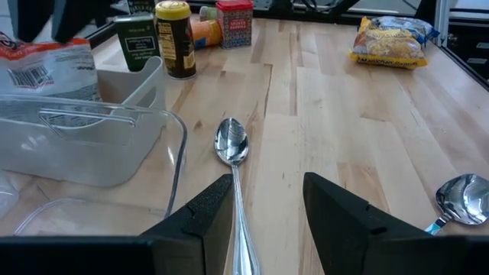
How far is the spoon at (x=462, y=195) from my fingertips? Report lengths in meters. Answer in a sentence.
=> Right now, the spoon at (x=462, y=195) is 0.227 m from the gripper tips.
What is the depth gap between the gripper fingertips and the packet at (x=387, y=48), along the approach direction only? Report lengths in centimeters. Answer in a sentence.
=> The remaining forward travel before the fingers are even with the packet at (x=387, y=48) is 37.3 cm.
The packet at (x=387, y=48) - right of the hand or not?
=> Yes
